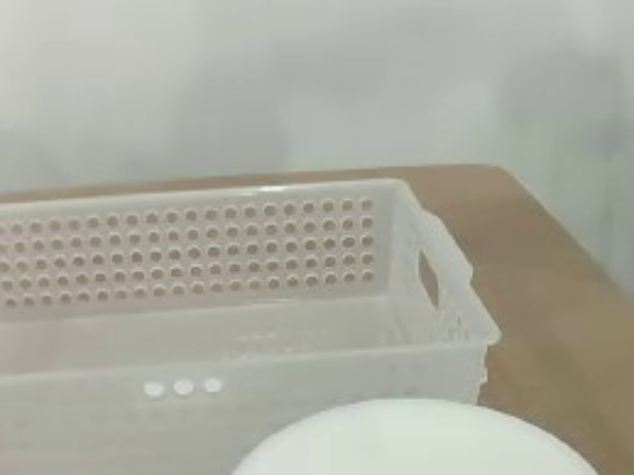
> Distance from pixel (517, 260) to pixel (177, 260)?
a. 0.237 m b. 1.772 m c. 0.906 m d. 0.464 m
a
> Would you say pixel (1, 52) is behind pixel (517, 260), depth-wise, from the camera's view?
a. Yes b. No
a
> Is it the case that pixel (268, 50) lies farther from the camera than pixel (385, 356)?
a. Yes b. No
a
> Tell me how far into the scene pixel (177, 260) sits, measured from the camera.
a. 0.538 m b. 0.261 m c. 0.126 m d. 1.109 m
a
